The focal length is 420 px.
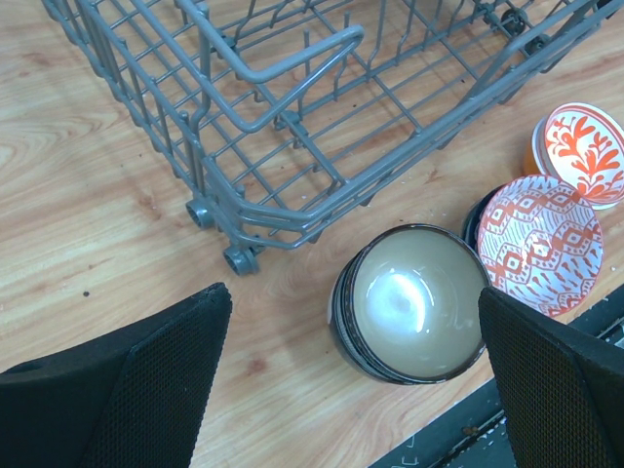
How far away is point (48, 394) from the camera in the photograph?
0.066 m

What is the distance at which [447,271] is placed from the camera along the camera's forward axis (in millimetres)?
318

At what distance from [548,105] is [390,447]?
44.8 centimetres

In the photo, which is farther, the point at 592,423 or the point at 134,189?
the point at 134,189

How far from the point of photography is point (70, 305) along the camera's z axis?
0.350 metres

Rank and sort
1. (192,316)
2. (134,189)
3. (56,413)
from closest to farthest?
(56,413)
(192,316)
(134,189)

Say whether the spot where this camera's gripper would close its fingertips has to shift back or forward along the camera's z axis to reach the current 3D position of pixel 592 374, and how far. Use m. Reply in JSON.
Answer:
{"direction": "back", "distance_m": 0.076}

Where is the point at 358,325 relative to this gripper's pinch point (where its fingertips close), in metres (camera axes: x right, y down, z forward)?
(0.017, 0.041, 0.131)

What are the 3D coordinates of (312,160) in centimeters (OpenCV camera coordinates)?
(0.2, -7.4, 42.7)

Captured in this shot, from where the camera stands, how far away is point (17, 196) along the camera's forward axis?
0.373m

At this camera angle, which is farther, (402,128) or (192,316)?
(402,128)

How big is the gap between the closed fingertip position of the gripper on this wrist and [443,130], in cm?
17.1

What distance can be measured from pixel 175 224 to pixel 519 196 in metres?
0.306

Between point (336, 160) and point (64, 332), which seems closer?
point (64, 332)

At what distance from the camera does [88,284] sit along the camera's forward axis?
1.172ft

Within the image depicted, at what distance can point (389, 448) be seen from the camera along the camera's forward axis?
34.5 cm

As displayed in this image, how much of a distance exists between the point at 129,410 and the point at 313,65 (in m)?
0.443

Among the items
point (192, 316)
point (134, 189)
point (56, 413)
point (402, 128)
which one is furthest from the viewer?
point (402, 128)

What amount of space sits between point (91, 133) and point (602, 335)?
54.7 centimetres

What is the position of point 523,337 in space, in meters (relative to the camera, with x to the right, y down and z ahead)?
(0.055, 0.027, 0.104)

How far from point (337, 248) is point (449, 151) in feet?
0.583

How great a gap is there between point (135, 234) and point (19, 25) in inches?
9.51

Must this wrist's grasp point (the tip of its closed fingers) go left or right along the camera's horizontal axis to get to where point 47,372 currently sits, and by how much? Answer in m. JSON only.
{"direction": "left", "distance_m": 0.058}

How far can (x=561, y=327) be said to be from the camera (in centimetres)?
9.7

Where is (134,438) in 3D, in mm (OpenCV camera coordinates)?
(-36, 42, 90)

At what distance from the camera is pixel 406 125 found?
0.460m

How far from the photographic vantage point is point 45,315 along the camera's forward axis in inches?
13.56
